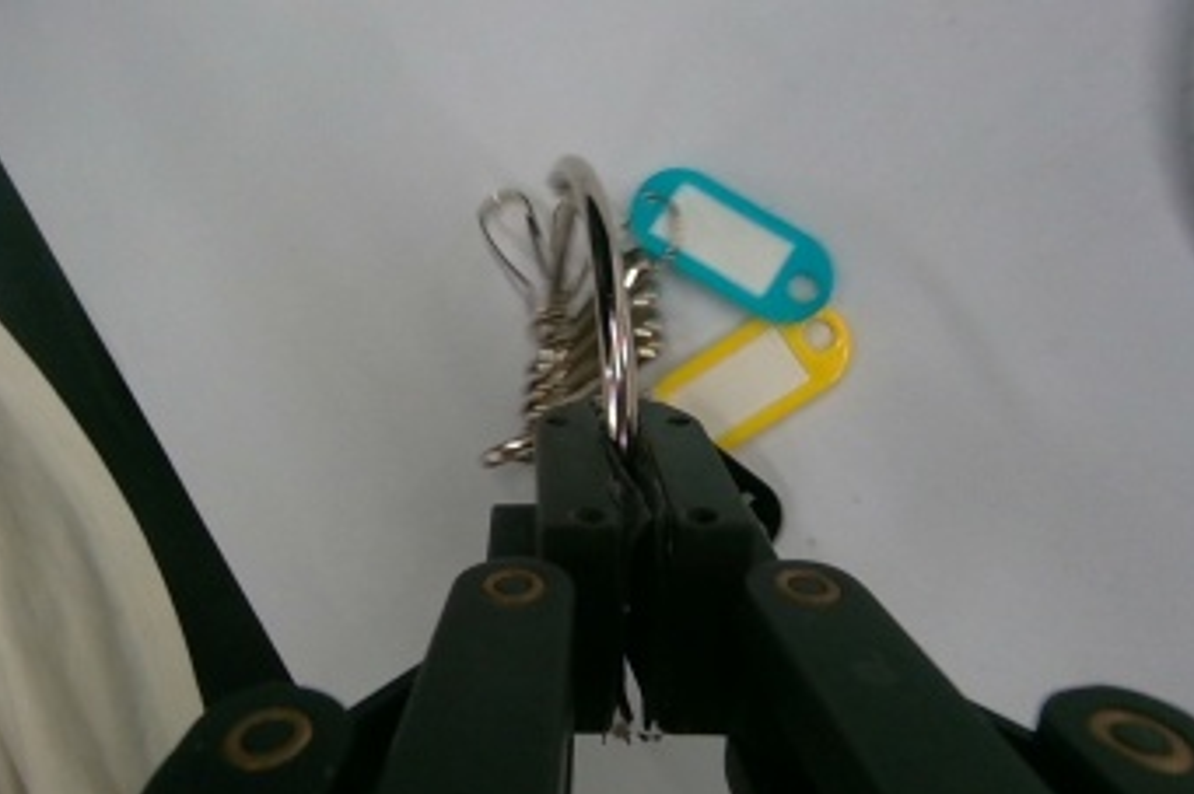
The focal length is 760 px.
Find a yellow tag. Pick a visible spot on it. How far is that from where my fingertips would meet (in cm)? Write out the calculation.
Where the fingertips would meet: pixel (608, 477), depth ≈ 11.2 cm
Yellow tag: pixel (758, 376), depth ≈ 17.3 cm
Forward = object depth - fingertip depth = 17.3 - 11.2 = 6.1 cm
Right of the fingertips ≈ 3.9 cm
Down from the fingertips ≈ -1.9 cm
Total distance = sqrt(forward^2 + right^2 + down^2) = sqrt(6.1^2 + 3.9^2 + (-1.9)^2) = 7.5 cm
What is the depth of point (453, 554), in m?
0.199
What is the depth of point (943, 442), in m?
0.163
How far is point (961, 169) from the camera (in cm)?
15.8
